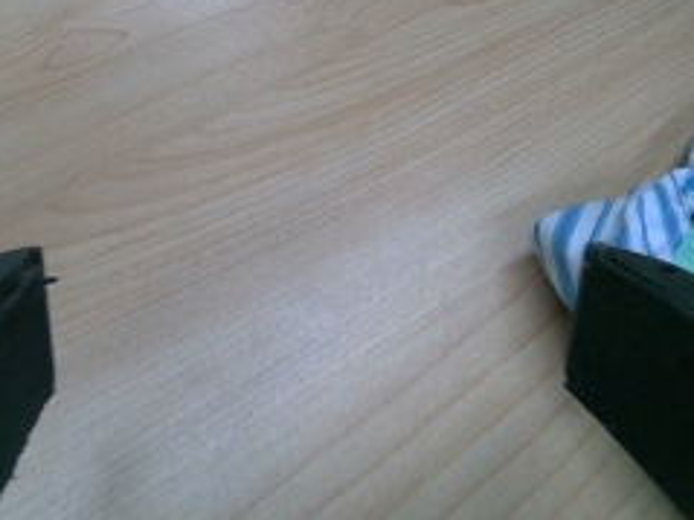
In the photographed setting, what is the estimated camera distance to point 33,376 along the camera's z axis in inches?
3.27

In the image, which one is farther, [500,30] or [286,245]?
[500,30]

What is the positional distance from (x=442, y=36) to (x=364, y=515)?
17.0 cm

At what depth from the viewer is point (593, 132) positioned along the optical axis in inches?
9.20

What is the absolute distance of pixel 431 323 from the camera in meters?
0.187

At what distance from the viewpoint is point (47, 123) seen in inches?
7.37

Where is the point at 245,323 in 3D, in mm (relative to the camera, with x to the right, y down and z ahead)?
(-28, 18, 174)

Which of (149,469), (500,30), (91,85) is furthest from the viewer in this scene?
(500,30)

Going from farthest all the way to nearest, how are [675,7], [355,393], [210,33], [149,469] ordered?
[675,7]
[210,33]
[355,393]
[149,469]

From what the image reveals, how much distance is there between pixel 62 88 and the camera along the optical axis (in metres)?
0.194

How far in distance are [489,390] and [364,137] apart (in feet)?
0.288

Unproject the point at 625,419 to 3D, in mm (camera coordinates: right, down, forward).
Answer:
(38, 22, 95)

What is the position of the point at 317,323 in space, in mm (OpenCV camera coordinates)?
(-9, 18, 179)

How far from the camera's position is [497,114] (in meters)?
0.228

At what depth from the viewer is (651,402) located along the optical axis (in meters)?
0.090

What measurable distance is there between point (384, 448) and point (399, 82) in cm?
12.6

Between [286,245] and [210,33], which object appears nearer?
[286,245]

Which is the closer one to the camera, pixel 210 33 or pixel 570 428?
pixel 570 428

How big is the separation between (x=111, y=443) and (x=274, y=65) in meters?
0.136

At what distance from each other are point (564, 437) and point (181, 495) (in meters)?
0.102

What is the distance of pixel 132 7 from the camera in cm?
21.6

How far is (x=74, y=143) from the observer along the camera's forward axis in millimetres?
186

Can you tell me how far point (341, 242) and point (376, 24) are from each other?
9.4cm
